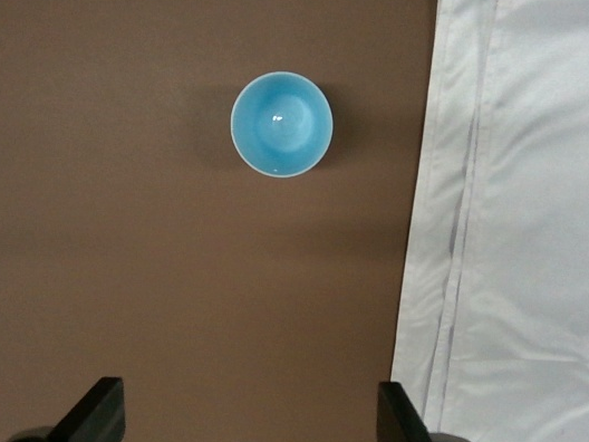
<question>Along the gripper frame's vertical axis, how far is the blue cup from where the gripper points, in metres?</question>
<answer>up: 0.152 metres</answer>
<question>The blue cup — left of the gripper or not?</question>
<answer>no</answer>
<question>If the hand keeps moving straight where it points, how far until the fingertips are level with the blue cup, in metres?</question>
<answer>approximately 0.246 metres</answer>
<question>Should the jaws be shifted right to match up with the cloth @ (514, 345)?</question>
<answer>yes</answer>
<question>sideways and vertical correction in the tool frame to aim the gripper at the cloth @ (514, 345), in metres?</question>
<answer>right: 0.254 metres, then down: 0.073 metres</answer>
